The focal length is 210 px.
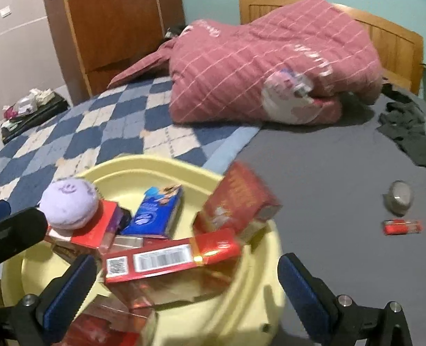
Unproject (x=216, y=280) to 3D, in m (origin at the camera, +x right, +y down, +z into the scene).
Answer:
(0.004, 0.081, 0.147)

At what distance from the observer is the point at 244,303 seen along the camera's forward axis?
0.482 feet

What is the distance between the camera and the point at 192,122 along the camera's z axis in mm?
445

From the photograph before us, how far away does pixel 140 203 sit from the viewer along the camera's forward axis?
0.768 feet

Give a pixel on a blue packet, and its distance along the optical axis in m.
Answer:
(154, 215), 0.213 m

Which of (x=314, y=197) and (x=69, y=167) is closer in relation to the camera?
(x=314, y=197)

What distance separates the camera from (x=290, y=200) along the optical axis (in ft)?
0.875

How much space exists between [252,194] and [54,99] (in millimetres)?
1561

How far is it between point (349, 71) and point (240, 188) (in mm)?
387

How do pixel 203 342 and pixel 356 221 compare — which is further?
pixel 356 221

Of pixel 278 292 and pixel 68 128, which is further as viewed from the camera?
pixel 68 128

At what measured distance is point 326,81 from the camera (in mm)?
343

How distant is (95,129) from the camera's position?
1.505 ft

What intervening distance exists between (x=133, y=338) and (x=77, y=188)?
0.141 metres

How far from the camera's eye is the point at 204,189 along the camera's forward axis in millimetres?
250

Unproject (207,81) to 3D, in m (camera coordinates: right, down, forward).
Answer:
(-0.007, -0.168, 0.369)

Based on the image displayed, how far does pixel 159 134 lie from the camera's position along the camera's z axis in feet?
1.354

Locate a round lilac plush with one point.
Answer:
(72,205)

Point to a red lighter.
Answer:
(403, 227)

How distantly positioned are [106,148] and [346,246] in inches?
16.93

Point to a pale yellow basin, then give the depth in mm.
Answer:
(255, 316), 131 mm

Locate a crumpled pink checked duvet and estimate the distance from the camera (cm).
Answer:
(276, 66), 33.7 cm
